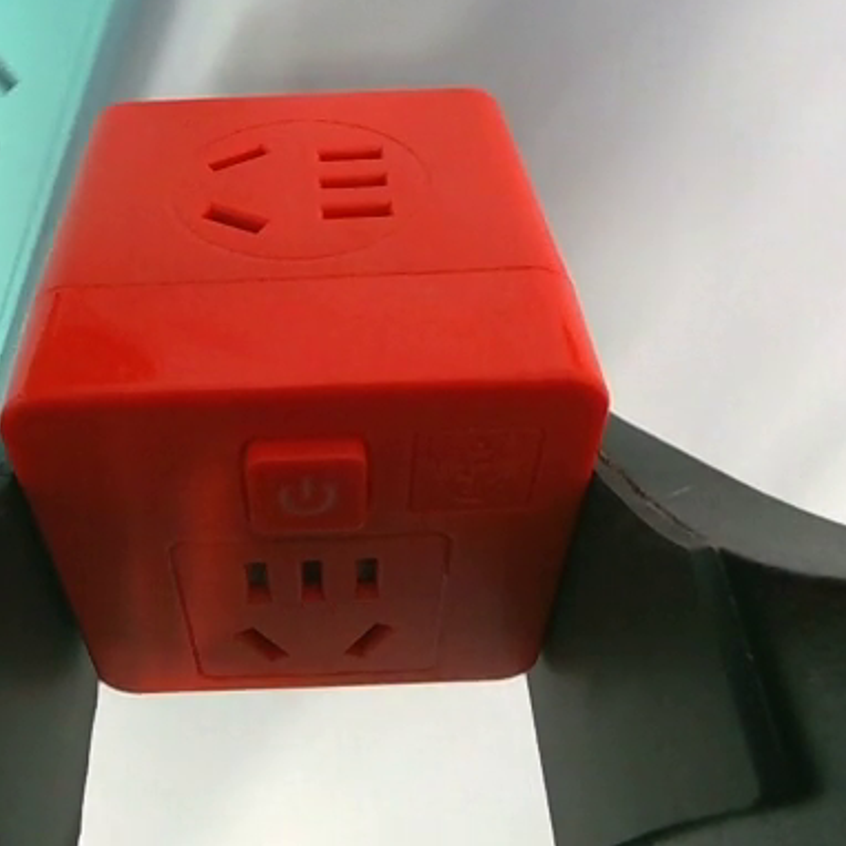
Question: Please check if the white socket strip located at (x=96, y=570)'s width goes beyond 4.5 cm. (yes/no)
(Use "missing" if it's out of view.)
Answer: missing

Question: Edge to edge, how wide is the red socket cube located at (x=302, y=386) in cm? Tell me briefly. (Use "missing" if it's out of view.)
Answer: Best guess: 5.8 cm.

